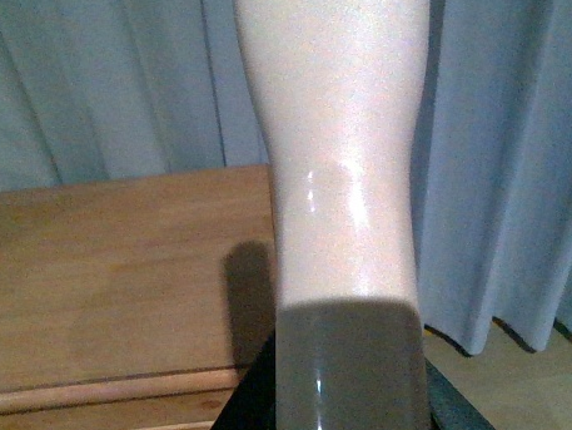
Does the pale handle at (329, 117) fall at a range of less than 110 mm from the camera? (yes/no)
yes

the depth at the surface at (312, 72)? A rough figure will do.
The camera sees the surface at (312, 72) at a depth of 84 mm.

If you measured from the camera, how much farther would the surface at (561, 411) be than the surface at (232, 406)? A rough figure will do.
Relative to the surface at (232, 406), the surface at (561, 411) is further back by 864 mm.

What's the camera's distance to the surface at (528, 159)? A rough figure will do.
The distance between the lens and the surface at (528, 159) is 802 mm.

Does the camera see the surface at (472, 168) from a shorter distance than the surface at (109, 321)? (yes/no)
no

How far does the surface at (451, 204) lie from the point of view of this shot? A rough figure will do.
Relative to the camera, the surface at (451, 204) sits at a depth of 869 mm.

What's the 3D distance the surface at (472, 168) to the pale handle at (329, 117)? A rough figure will do.
Straight-line distance, the surface at (472, 168) to the pale handle at (329, 117): 814 mm.

